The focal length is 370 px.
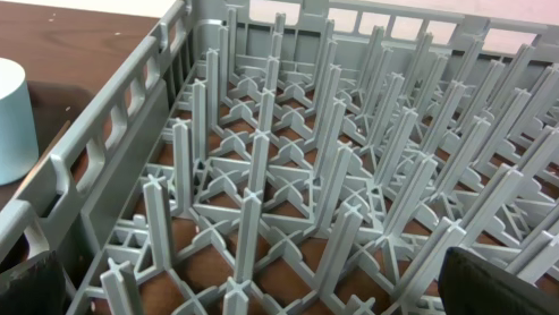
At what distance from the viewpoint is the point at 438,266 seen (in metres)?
0.215

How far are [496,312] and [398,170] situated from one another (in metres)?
0.268

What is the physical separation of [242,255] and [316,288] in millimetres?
58

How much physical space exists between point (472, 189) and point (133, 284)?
30.1 cm

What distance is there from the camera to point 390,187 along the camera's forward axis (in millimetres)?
325

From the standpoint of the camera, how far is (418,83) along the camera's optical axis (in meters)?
0.464

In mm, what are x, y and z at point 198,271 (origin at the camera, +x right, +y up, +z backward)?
(-55, -78, -251)

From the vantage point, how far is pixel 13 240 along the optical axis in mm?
156

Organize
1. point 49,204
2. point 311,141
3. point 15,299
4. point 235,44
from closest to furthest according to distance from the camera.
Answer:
point 15,299 → point 49,204 → point 311,141 → point 235,44

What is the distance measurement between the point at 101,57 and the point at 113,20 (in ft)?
0.400

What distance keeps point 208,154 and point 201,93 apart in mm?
67

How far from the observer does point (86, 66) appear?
0.441 m

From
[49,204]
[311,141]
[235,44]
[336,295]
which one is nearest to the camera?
[49,204]

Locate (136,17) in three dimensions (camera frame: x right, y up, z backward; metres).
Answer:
(-0.229, 0.225, -0.567)

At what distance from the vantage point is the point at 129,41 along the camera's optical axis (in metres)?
0.504

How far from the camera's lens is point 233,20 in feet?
1.328

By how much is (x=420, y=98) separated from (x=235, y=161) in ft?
0.704

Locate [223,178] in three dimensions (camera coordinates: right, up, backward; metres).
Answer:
(-0.045, -0.017, -0.297)

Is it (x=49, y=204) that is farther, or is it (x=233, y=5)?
(x=233, y=5)

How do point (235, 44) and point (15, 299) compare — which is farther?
point (235, 44)

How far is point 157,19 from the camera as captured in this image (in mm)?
567

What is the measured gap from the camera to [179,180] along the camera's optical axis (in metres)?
0.259

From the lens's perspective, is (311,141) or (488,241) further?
(311,141)
